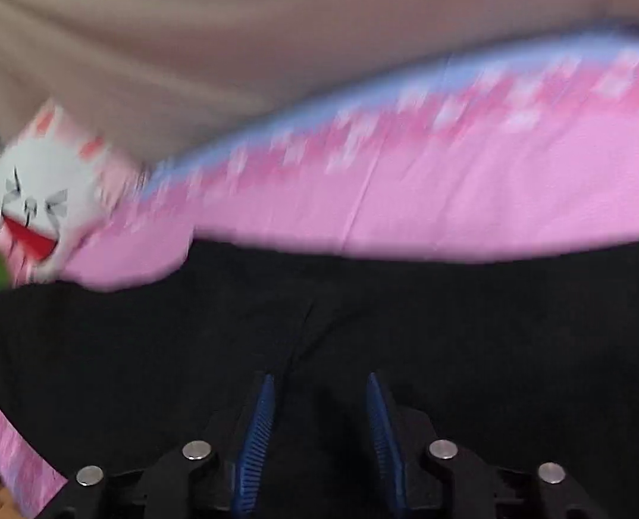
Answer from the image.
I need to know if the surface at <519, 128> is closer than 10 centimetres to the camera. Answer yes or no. No
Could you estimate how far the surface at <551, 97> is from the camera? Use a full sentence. From where the picture was taken, the surface at <551, 97> is about 30.4 centimetres away.
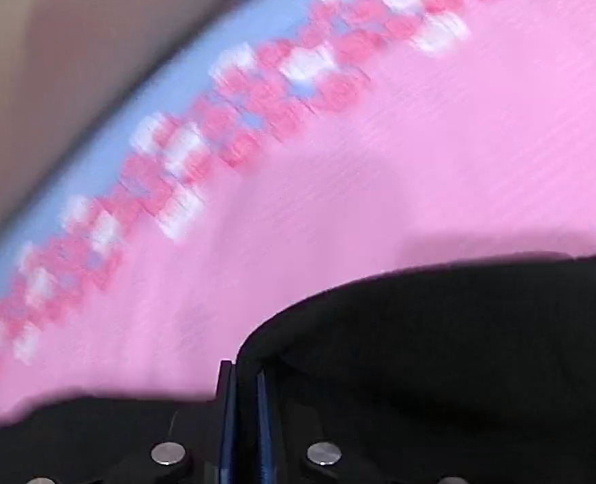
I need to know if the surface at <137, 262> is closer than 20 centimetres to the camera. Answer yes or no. No
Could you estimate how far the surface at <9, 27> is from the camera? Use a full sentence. From where the picture was taken, the surface at <9, 27> is about 25.5 centimetres away.
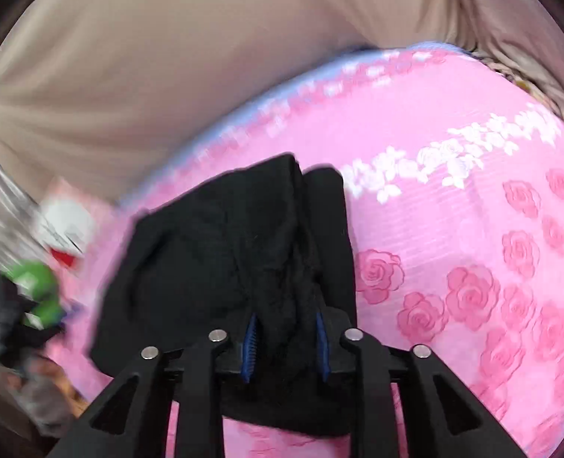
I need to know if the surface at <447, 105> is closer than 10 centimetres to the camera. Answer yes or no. No
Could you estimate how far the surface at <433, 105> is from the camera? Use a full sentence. From where the picture was taken, the surface at <433, 105> is about 22.5 centimetres away.
